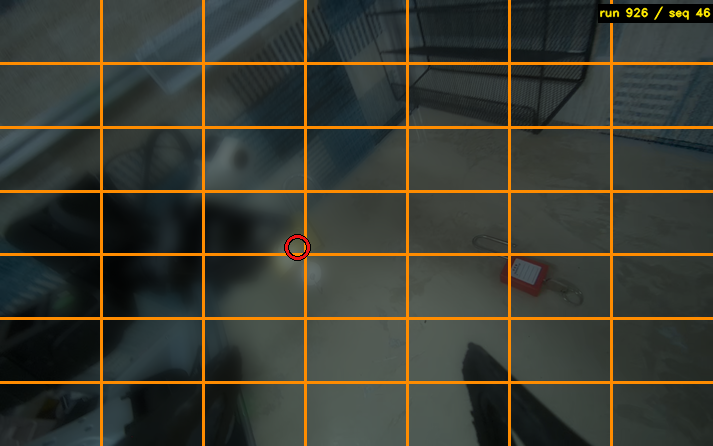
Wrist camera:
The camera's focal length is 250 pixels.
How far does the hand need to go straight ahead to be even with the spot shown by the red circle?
0.126 m.
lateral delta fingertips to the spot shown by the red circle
0.046 m to the left.
